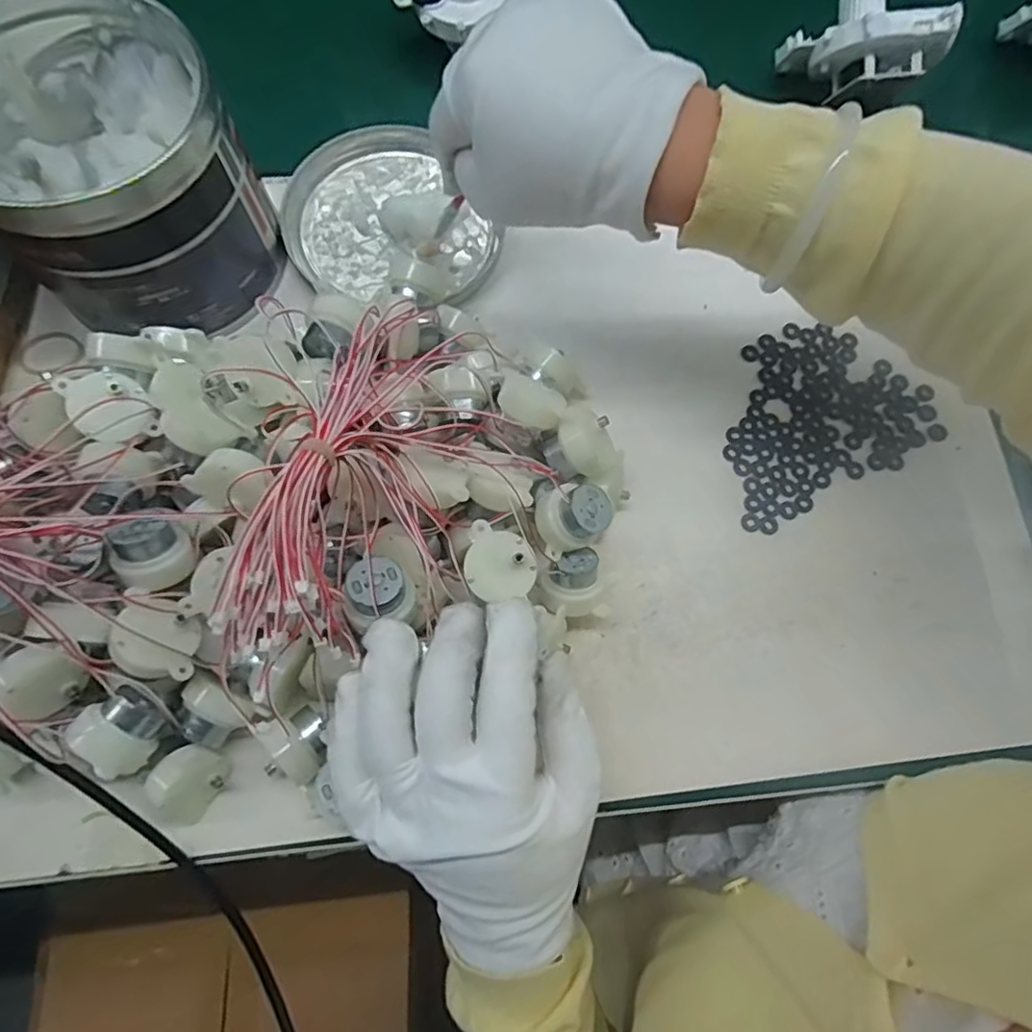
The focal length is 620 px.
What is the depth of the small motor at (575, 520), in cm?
30.2
